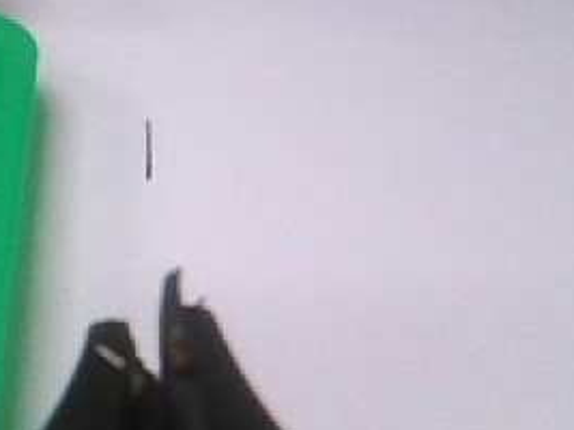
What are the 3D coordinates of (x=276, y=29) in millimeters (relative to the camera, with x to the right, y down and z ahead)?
(-4, -84, 478)

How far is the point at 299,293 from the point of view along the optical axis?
0.345 meters

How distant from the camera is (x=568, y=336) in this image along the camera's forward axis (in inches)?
13.52

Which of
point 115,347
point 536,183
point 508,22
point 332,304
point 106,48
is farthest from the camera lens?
point 508,22

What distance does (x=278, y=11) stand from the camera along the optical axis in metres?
0.490

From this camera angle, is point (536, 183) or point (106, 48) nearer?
point (536, 183)

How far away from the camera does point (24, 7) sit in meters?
0.471

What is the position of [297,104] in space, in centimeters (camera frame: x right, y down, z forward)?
(0.5, -4.5, 43.1)

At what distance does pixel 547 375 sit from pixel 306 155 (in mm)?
120

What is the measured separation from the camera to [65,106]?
412 millimetres

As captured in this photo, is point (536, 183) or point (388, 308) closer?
point (388, 308)

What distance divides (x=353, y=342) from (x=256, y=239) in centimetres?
5.3

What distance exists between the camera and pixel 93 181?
14.88 inches

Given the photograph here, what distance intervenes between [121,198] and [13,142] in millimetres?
47

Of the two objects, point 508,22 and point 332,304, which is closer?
point 332,304

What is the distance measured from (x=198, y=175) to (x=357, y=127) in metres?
0.072

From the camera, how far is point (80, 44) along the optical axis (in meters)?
0.451

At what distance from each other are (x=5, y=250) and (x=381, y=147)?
0.545 ft

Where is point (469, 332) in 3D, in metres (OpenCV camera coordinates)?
(0.055, 0.035, 0.341)

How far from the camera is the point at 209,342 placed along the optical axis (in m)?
0.106

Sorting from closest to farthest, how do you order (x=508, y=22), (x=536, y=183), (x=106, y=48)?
(x=536, y=183) < (x=106, y=48) < (x=508, y=22)

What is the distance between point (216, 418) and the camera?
91mm
